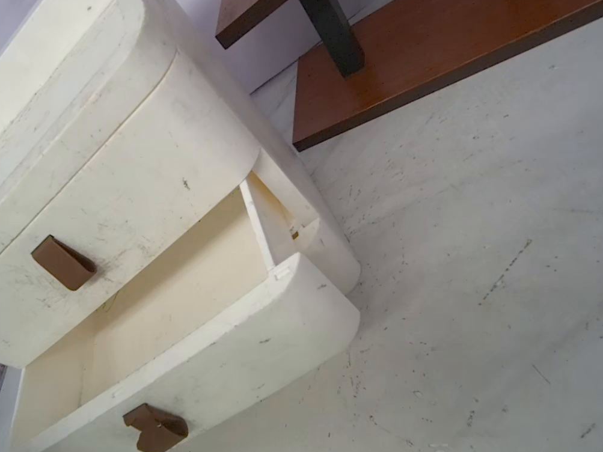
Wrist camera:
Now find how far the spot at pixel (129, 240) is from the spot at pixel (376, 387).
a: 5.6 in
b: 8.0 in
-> b
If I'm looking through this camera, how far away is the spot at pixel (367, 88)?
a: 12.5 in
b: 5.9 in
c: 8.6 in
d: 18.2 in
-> d
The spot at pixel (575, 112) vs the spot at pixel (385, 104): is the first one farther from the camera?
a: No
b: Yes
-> a
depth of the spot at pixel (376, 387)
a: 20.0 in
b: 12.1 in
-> b
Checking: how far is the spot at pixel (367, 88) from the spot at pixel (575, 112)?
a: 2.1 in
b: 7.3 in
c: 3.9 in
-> b
